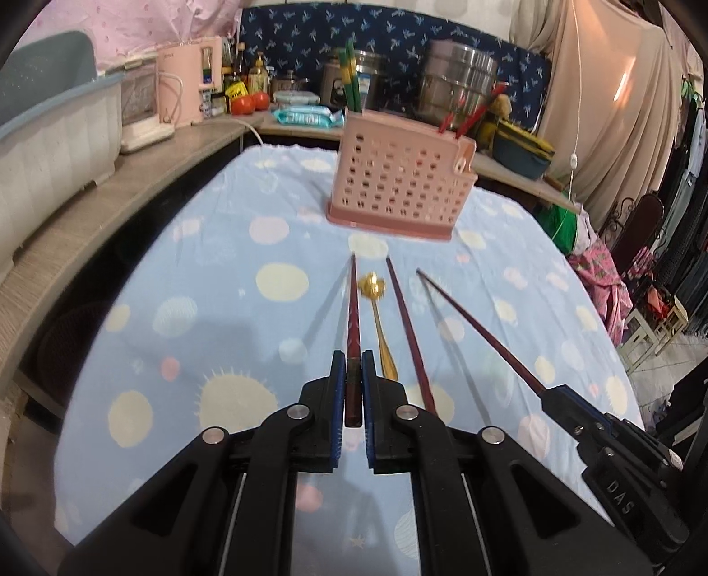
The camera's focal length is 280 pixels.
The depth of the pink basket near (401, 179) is 317 mm.
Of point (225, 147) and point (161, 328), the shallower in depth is point (161, 328).
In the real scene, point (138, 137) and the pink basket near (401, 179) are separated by 548 mm, point to point.
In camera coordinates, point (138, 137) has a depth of 386 mm.
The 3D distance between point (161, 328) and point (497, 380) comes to 314 mm.
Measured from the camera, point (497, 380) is 230 mm away.
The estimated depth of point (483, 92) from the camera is 688 mm.
